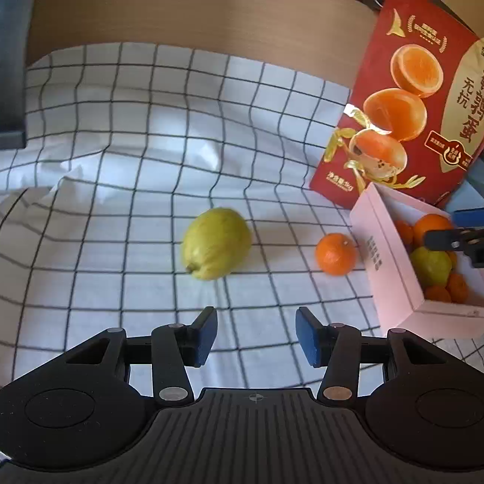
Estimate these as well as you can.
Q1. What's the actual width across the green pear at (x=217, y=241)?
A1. 6 centimeters

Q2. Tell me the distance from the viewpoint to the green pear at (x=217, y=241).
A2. 22 centimeters

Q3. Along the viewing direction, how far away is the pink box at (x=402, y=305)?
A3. 24 centimeters

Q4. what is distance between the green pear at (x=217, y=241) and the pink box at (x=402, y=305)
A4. 19 centimeters

